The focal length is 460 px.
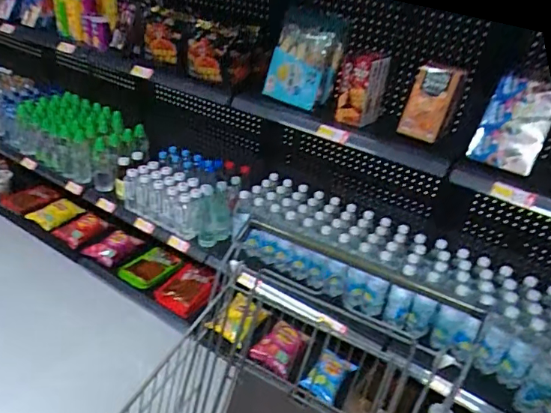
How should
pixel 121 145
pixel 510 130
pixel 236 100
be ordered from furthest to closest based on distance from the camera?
pixel 121 145 > pixel 236 100 > pixel 510 130

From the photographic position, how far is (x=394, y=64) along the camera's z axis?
4.337 feet

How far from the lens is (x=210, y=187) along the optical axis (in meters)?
1.579

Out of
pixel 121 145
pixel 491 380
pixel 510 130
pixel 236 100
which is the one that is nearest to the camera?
pixel 510 130

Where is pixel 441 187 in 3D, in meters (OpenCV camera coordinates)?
(0.507, -0.059, 1.392)

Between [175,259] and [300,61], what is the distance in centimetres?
97.8

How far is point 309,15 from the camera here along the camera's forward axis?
1329mm

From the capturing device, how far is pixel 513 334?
4.029ft

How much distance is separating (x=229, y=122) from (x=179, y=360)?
1072 mm

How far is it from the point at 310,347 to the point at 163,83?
3.479ft

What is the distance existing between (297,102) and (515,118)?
22.63 inches

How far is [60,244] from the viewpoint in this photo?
2061mm

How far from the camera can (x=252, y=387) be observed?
909mm

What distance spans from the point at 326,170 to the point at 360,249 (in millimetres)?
346

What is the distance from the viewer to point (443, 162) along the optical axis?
1358 millimetres

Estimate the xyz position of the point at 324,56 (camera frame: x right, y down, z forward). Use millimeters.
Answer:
(145, -440, 1341)

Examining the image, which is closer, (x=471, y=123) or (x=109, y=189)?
(x=471, y=123)

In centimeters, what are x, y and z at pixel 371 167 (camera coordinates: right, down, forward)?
(31.3, -12.7, 149.2)

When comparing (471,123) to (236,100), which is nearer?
(471,123)

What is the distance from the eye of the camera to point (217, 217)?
1616mm

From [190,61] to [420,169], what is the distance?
0.780 meters

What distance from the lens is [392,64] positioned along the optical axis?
4.321 ft

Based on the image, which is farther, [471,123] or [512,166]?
[471,123]
